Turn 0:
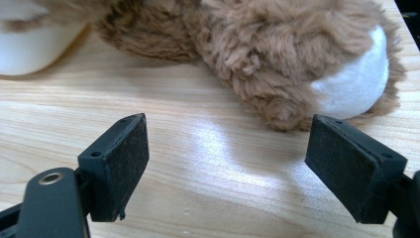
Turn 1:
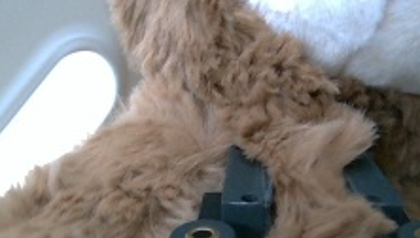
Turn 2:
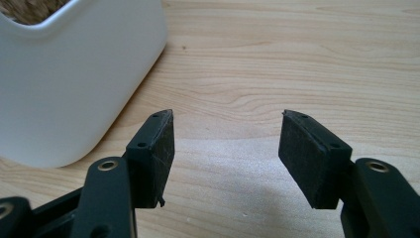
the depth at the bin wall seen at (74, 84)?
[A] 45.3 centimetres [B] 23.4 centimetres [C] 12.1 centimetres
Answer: [C] 12.1 centimetres
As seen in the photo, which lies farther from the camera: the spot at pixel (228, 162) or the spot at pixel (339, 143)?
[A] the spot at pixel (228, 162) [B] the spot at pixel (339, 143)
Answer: [A] the spot at pixel (228, 162)
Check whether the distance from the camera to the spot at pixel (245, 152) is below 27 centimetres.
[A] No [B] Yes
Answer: [B] Yes
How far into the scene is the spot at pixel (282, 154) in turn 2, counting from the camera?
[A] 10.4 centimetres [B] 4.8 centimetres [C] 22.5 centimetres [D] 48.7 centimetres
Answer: [A] 10.4 centimetres
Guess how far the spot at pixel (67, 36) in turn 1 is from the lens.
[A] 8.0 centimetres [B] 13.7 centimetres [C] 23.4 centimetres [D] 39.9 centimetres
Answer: [B] 13.7 centimetres
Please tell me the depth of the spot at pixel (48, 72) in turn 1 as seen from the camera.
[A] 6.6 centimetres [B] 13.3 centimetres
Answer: [B] 13.3 centimetres
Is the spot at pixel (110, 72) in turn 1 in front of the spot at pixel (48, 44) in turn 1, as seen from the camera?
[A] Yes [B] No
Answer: [B] No
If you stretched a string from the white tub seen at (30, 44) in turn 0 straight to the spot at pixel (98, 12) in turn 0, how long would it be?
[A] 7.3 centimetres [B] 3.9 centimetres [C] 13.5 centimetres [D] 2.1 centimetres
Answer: [A] 7.3 centimetres
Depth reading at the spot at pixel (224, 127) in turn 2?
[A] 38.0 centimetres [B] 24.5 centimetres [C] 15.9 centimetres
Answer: [C] 15.9 centimetres
